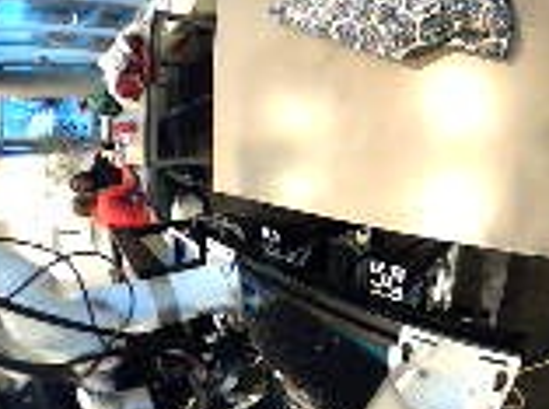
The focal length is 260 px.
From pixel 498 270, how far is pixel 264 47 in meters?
0.711

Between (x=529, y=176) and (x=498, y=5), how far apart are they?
0.171 meters

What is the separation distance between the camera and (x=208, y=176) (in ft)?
7.340

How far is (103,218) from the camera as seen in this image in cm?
174.3

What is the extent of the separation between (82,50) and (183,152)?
129.83 inches

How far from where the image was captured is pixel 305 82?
40.0cm

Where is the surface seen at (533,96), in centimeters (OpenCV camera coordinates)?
(24.9, -9.9, 16.5)

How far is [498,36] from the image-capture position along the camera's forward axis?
161 millimetres

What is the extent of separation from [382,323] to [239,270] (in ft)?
1.008

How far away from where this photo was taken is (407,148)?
11.27 inches

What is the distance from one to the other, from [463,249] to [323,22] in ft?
1.872

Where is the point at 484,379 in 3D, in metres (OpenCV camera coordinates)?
(0.195, 0.181, 0.182)

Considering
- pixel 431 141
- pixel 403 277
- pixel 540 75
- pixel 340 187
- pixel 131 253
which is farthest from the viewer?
pixel 131 253

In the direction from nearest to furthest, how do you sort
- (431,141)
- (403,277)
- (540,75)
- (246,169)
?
1. (540,75)
2. (431,141)
3. (403,277)
4. (246,169)

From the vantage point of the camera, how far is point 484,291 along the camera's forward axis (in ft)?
1.610

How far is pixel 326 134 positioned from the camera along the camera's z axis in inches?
15.03

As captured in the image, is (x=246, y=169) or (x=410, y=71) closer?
(x=410, y=71)

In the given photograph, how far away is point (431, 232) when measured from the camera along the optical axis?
277 mm

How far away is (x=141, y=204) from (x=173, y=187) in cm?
39.0

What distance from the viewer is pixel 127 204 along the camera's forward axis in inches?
70.48

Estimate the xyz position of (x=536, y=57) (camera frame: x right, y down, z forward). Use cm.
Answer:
(25.3, -13.7, 15.1)

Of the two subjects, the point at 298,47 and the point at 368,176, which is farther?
the point at 298,47

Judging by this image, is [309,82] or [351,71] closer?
[351,71]
